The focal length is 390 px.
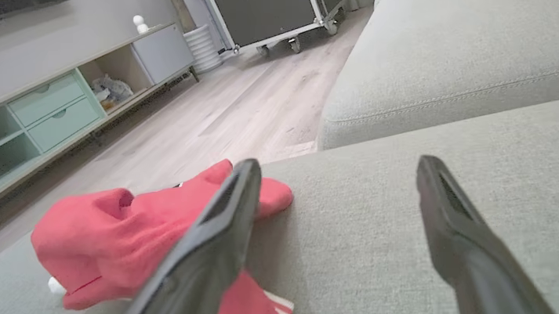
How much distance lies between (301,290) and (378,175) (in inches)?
4.91

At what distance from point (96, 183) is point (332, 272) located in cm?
189.9

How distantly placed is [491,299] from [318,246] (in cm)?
21.6

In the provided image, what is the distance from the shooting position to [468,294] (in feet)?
0.23

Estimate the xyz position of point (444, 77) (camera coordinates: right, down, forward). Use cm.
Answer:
(23.6, -11.3, 52.4)

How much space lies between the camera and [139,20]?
9.719ft

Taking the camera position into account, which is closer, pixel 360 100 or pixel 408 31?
pixel 360 100

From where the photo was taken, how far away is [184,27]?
3.30 meters

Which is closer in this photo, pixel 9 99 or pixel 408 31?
pixel 408 31

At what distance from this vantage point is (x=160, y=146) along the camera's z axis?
6.724 feet

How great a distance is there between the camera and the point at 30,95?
204.9 cm

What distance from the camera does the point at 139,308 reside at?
0.07 m

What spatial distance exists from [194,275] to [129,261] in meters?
0.19

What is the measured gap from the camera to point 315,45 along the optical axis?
2.71m

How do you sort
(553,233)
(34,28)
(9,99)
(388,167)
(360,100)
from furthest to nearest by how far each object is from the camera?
(34,28)
(9,99)
(360,100)
(388,167)
(553,233)

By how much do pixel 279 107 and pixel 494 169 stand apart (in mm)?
1579

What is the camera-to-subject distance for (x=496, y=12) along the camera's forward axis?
616 mm

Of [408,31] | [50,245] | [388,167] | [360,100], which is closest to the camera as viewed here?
[50,245]

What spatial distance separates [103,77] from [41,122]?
683 mm

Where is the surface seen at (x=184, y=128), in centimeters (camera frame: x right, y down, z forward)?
(-49.5, -15.2, 213.4)

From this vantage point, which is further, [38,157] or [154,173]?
[38,157]

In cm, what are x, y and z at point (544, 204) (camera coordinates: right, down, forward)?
(16.2, 3.0, 21.8)

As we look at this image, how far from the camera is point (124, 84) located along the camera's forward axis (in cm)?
274.7
